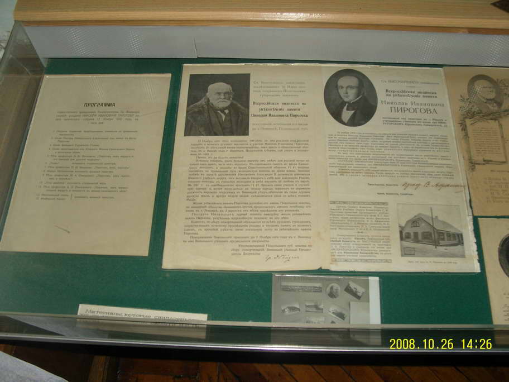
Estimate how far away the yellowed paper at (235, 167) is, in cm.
88.5
